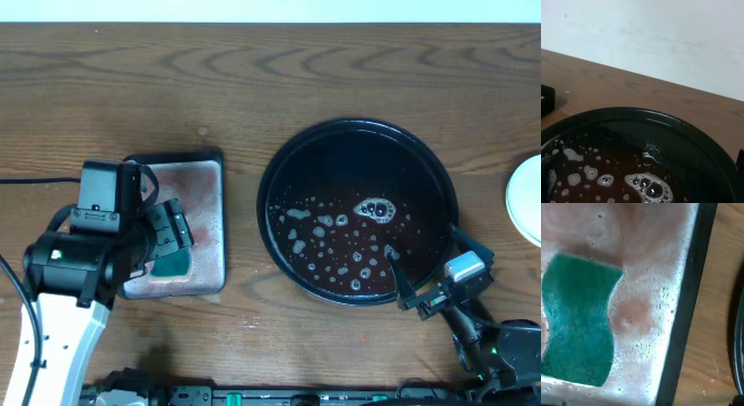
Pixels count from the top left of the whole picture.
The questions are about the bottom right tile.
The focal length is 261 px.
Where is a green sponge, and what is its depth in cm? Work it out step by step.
Pixel: (580, 320)
Edge pixels: (570, 381), (584, 260)
Size in the image = sqrt((584 - 570)^2 + (381 - 260)^2) = 122 px
Real size: about 12.1 cm
Distance from the camera = focal length * real size / size in the image = 261 * 12.1 / 122 = 25.9 cm
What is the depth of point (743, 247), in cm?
30.0
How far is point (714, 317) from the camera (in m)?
0.298
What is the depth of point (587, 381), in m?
0.265
